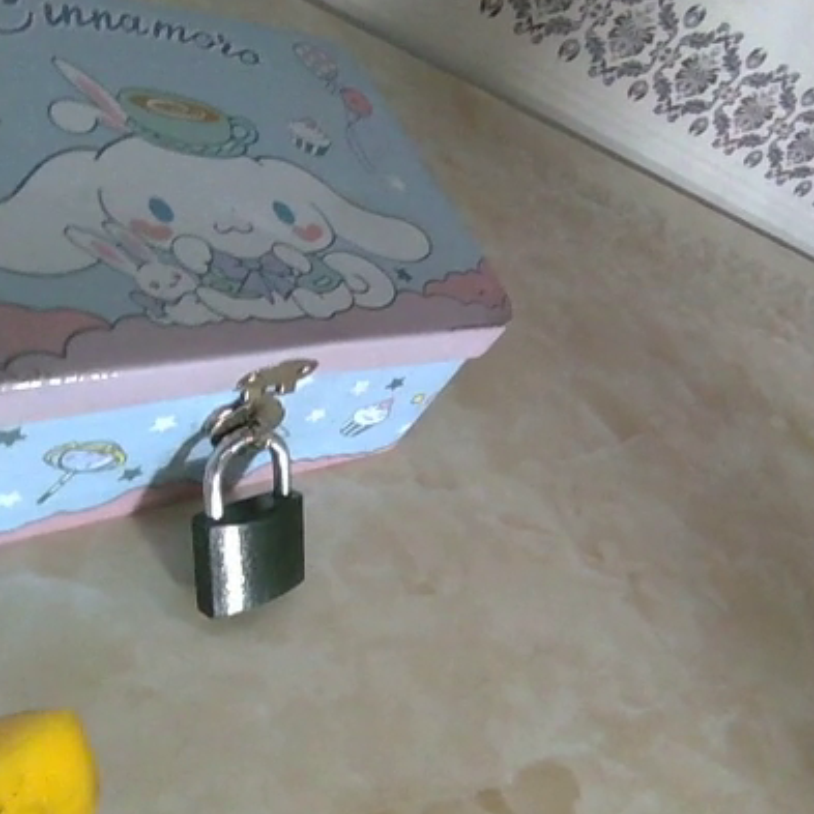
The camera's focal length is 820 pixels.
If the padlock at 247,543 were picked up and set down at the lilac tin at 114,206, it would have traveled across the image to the left.
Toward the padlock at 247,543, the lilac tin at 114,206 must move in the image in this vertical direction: down.
